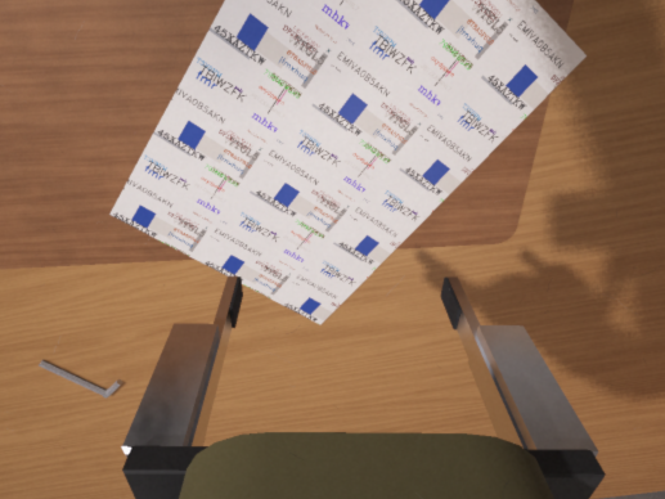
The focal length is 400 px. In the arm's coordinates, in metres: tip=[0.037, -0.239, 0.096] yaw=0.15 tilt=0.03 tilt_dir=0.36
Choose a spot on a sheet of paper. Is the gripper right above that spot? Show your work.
Sheet of paper: at (341, 103)
Where the gripper would land: (322, 142)
Gap right in the picture ≈ 0.013 m
Gap up in the picture ≈ 0.028 m
Picture right, in the arm's axes = (cos(yaw), sin(yaw)) = (cos(0.15), sin(0.15)) = (0.989, 0.149)
Picture up, in the arm's axes = (-sin(yaw), cos(yaw)) = (-0.149, 0.989)
Move = gap right · picture right + gap up · picture up = 0.013 · (0.989, 0.149) + 0.028 · (-0.149, 0.989) = (0.009, 0.030) m
Target = tip + move = (0.037, -0.239) + (0.009, 0.030) = (0.046, -0.209) m
Distance to move = √(0.009² + 0.030²) = 0.031 m
Lined up (within 0.02 m)? 0.031 ≥ 0.02, so no
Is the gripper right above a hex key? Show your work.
Hex key: at (80, 380)
Where the gripper would land: (322, 142)
Gap right in the picture ≈ -0.248 m
Gap up in the picture ≈ -0.250 m
Picture right, in the arm's axes = (cos(yaw), sin(yaw)) = (cos(0.15), sin(0.15)) = (0.989, 0.149)
Picture up, in the arm's axes = (-sin(yaw), cos(yaw)) = (-0.149, 0.989)
Move = gap right · picture right + gap up · picture up = -0.248 · (0.989, 0.149) + (-0.250) · (-0.149, 0.989) = (-0.208, -0.284) m
Target = tip + move = (0.037, -0.239) + (-0.208, -0.284) = (-0.171, -0.523) m
Distance to move = √((-0.208)² + (-0.284)²) = 0.352 m
Lined up (within 0.02 m)? 0.352 ≥ 0.02, so no
